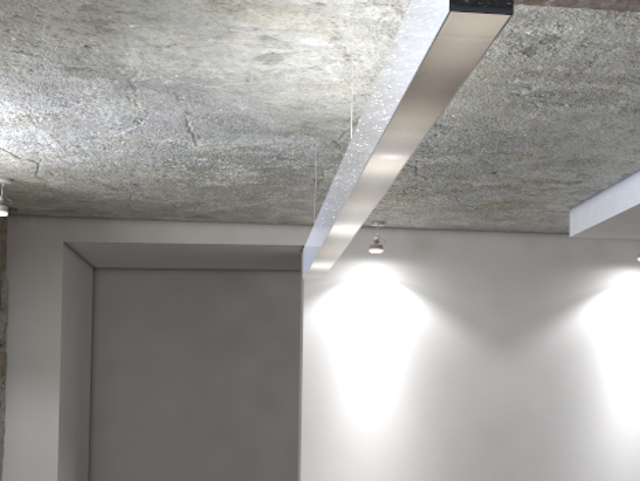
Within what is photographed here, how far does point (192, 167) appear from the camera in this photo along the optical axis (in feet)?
17.1

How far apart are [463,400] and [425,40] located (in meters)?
5.38

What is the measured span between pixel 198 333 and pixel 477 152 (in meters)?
3.74

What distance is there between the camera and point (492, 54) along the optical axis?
133 inches

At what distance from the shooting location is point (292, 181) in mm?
5458

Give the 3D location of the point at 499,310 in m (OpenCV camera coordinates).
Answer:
(1.01, 0.39, 6.82)

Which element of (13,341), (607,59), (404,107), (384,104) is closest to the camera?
(404,107)

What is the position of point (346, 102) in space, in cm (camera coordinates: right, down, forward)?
(9, -44, 397)

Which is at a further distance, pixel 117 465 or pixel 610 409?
pixel 117 465

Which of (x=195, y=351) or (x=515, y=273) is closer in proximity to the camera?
(x=515, y=273)

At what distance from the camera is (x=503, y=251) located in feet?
22.5

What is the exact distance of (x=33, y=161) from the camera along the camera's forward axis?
517 centimetres

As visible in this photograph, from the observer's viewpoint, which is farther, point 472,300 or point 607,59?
point 472,300

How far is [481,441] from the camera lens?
6.72m

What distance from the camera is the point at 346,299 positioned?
6767mm

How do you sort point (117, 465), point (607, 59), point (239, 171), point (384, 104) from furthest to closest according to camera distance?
point (117, 465), point (239, 171), point (607, 59), point (384, 104)

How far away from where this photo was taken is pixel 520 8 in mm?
2985

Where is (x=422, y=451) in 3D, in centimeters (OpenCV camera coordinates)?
(57, 117, 669)

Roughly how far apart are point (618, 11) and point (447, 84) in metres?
1.47

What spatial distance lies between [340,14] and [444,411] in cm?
400

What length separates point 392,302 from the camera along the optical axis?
6.78m

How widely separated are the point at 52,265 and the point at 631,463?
340cm

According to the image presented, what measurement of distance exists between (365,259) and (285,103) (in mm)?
2859
